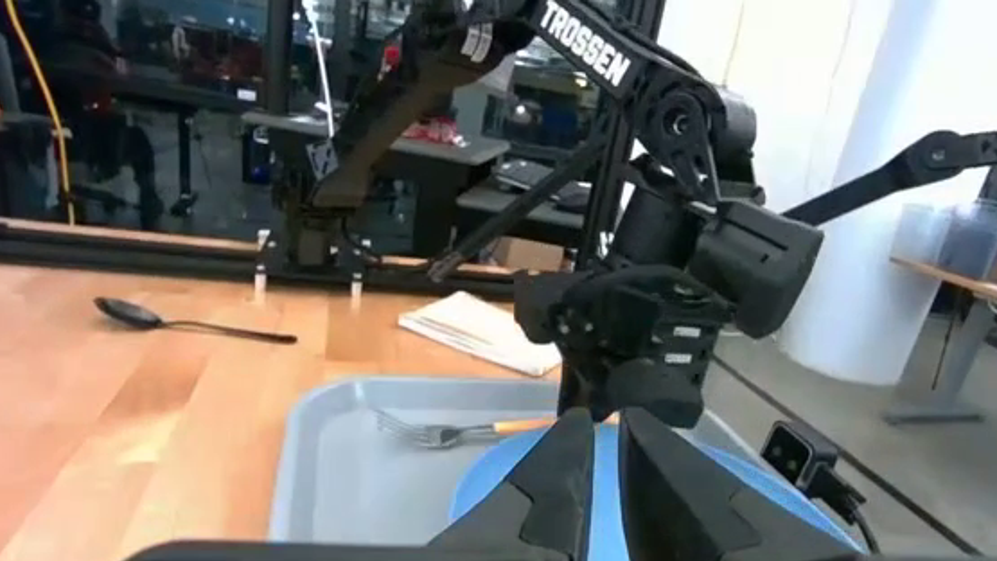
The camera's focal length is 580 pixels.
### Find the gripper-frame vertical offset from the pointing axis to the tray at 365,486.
0.182 m down.

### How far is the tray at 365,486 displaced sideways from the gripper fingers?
0.137 m to the left.

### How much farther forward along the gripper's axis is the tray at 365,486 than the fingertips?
0.241 m.

